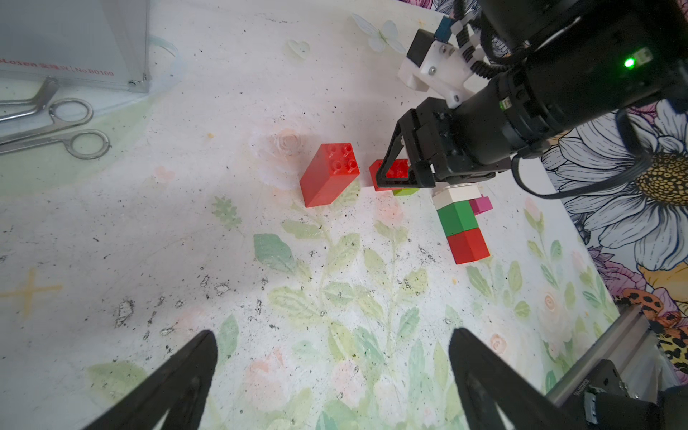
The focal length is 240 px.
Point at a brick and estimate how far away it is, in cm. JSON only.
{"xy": [330, 172], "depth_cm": 21.6}
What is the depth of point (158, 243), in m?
0.212
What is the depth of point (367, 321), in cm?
26.2
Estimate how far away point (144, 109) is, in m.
0.245
